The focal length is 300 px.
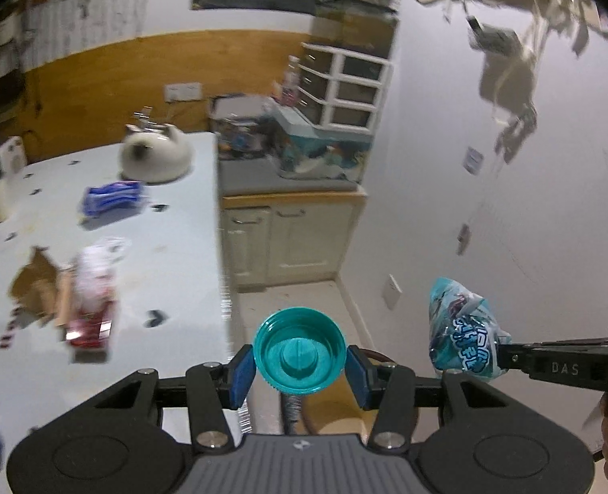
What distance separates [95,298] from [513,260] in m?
0.732

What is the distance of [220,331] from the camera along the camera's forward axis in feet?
1.103

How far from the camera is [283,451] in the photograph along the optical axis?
0.171 ft

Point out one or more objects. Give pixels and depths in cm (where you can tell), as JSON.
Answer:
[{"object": "round teal plastic lid", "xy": [299, 353], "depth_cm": 14.3}, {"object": "blue packet", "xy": [113, 196], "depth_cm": 46.1}, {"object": "bag", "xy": [462, 333], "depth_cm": 16.8}, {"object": "red packet", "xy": [91, 329], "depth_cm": 27.9}, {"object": "cat-shaped white pot", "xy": [155, 158], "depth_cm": 54.8}, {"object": "white plastic wrapper", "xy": [101, 255]}]

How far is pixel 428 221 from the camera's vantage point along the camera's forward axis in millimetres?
807

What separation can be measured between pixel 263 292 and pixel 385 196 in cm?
70.7

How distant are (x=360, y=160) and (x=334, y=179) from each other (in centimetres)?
12.7

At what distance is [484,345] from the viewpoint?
0.158 meters

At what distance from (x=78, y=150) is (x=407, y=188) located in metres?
1.559

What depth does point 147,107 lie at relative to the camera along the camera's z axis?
120.0 centimetres

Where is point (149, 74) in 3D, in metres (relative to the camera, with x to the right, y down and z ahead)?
(-0.714, -0.841, 1.100)

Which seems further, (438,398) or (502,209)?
(502,209)

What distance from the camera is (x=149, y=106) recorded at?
1.201 metres

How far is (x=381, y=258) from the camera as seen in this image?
1.070 meters

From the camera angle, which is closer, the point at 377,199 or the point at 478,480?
the point at 478,480

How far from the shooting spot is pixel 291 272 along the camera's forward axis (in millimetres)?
1361

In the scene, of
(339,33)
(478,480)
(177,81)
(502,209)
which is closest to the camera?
(478,480)

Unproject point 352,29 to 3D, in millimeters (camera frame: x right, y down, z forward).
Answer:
(154, -709, 770)
